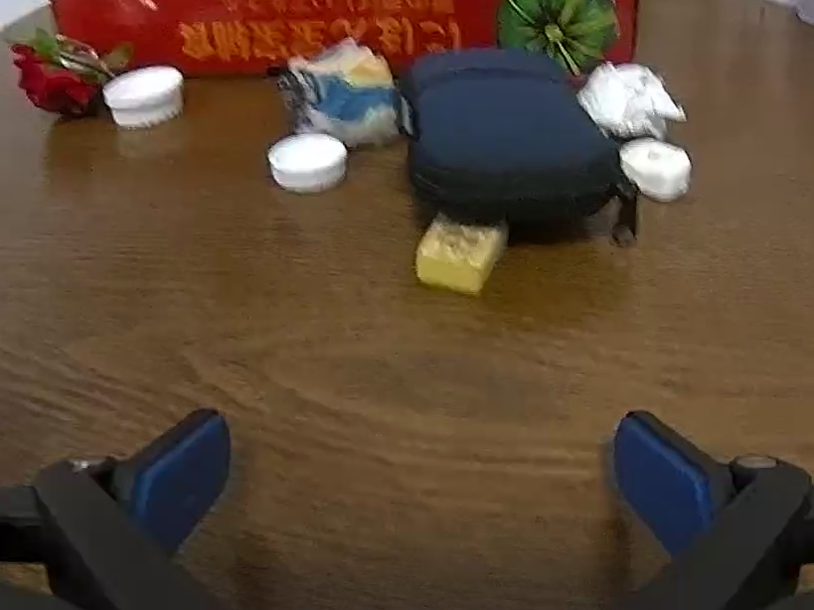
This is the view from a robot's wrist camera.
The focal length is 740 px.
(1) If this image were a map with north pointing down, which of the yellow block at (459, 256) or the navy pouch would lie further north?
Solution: the yellow block
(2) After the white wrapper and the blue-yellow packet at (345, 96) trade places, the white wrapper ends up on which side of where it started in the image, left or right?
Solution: left
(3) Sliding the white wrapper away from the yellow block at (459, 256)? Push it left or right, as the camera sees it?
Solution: right
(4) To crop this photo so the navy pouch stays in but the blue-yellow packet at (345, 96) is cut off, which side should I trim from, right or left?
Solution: left
